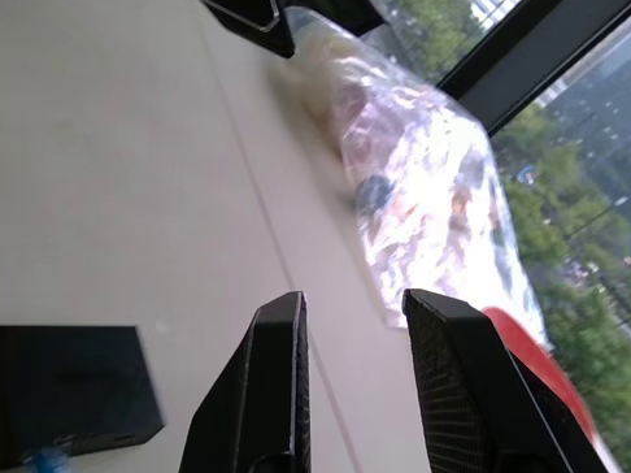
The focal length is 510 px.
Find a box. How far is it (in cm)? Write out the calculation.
Pixel: (65, 389)
Edges: (53, 324), (77, 455)
Span in the image = √((77 - 53)² + (455 - 324)²) = 133 px
Physical span ≈ 4.5 cm
Depth = focal length · physical span / span in the image = 510 · 4.5 / 133 = 17.3 cm
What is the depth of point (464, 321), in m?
0.077
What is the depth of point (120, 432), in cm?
17.1
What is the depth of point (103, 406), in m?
0.173
